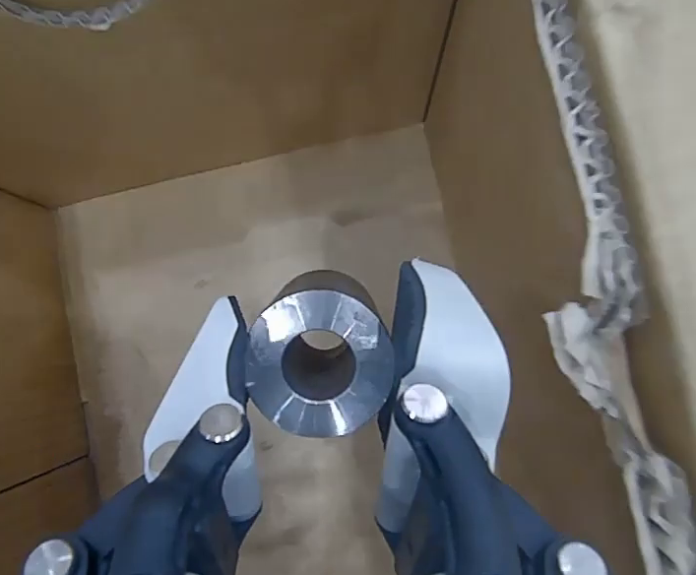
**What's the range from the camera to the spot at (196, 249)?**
About 278mm.

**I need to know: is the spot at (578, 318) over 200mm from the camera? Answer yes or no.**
No.

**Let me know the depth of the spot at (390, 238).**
About 271mm.

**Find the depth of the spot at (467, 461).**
About 82mm.

